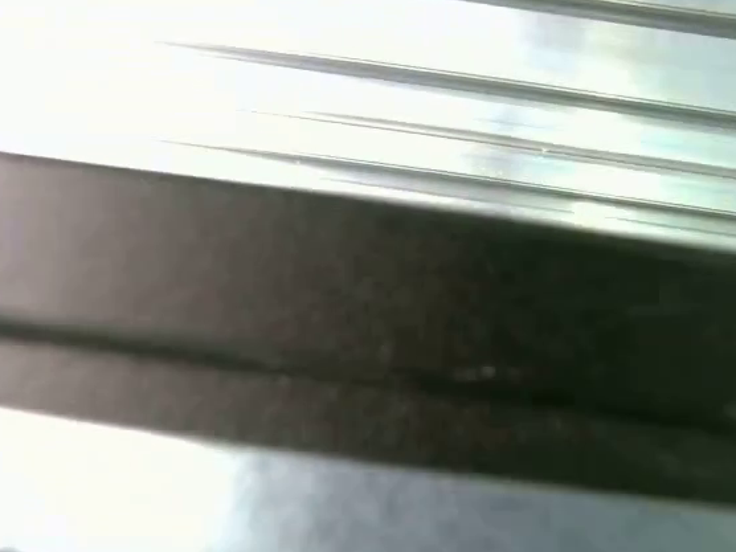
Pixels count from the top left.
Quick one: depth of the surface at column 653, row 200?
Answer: The surface at column 653, row 200 sits about 20.2 cm away.
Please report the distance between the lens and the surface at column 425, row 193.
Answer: 20.5 cm from the camera.
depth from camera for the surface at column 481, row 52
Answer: Approximately 20.6 cm.
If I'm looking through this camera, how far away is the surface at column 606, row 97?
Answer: Maybe 20.5 cm.
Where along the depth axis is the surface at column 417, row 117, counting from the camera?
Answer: Roughly 20.7 cm.
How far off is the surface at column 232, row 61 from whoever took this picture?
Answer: 20.8 cm, roughly.
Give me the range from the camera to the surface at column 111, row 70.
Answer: About 20.9 cm from the camera.
